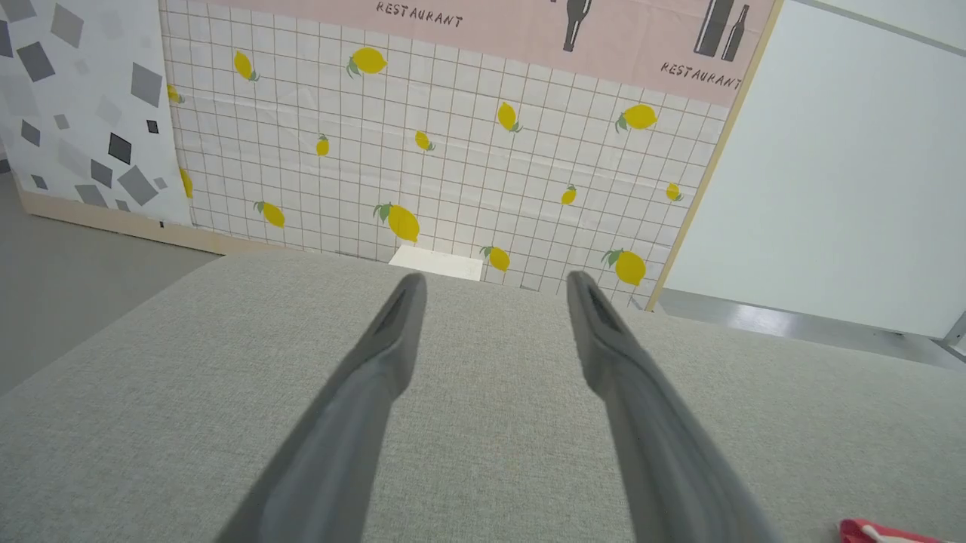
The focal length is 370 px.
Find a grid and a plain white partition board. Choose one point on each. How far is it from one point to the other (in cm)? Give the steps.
Grid: at (481, 187), depth ≈ 89.3 cm
Plain white partition board: at (826, 238), depth ≈ 107.0 cm
Difference across the image ≈ 103.9 cm
Depth difference = 107.0 - 89.3 = 17.7 cm
Total distance = sqrt(difference across the image^2 + depth difference^2) = sqrt(103.9^2 + 17.7^2) = 105.4 cm
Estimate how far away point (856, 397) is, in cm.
35.5
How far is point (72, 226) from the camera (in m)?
1.040
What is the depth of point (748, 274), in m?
1.135
